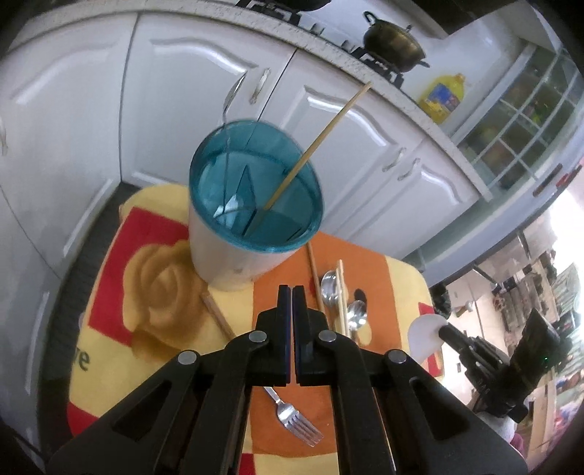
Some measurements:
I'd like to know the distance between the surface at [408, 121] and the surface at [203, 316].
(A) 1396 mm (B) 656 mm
B
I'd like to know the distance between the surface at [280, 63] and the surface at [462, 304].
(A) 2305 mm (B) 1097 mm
A
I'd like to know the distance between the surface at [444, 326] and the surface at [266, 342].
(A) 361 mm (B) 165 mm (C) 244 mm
C
